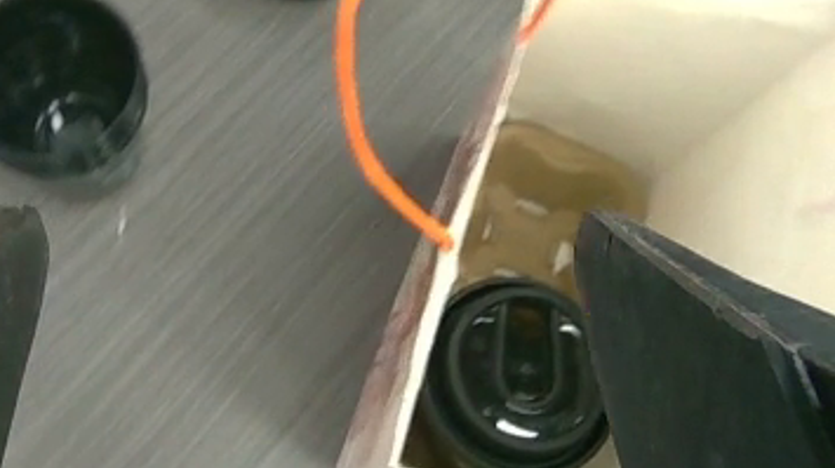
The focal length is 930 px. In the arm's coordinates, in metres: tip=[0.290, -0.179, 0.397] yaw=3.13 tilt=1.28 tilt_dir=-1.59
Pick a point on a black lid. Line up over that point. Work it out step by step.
Black lid: pixel (511, 400)
Spot straight below the gripper: (281, 419)
Offset right in the image ≈ 0.096 m
Offset up in the image ≈ -0.002 m
Image right, in the arm's axes = (cos(yaw), sin(yaw)) = (cos(3.13), sin(3.13)) = (-1.000, 0.012)
Image up, in the arm's axes = (-sin(yaw), cos(yaw)) = (-0.012, -1.000)
Move = offset right * image right + offset up * image up = 0.096 * (-1.000, 0.012) + (-0.002) * (-0.012, -1.000) = (-0.096, 0.003) m
Goal = tip + move = (0.290, -0.179) + (-0.096, 0.003) = (0.194, -0.176) m
Distance to move = sqrt((-0.096)^2 + 0.003^2) = 0.096 m
Lined up already (within 0.02 m)? 0.096 >= 0.02, so no
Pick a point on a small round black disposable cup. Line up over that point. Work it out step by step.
Small round black disposable cup: pixel (48, 69)
Spot straight below the gripper: (281, 419)
Offset right in the image ≈ -0.127 m
Offset up in the image ≈ 0.172 m
Image right, in the arm's axes = (cos(yaw), sin(yaw)) = (cos(3.13), sin(3.13)) = (-1.000, 0.012)
Image up, in the arm's axes = (-sin(yaw), cos(yaw)) = (-0.012, -1.000)
Move = offset right * image right + offset up * image up = -0.127 * (-1.000, 0.012) + 0.172 * (-0.012, -1.000) = (0.125, -0.174) m
Goal = tip + move = (0.290, -0.179) + (0.125, -0.174) = (0.415, -0.353) m
Distance to move = sqrt(0.125^2 + (-0.174)^2) = 0.214 m
Lined up already (within 0.02 m)? 0.214 >= 0.02, so no
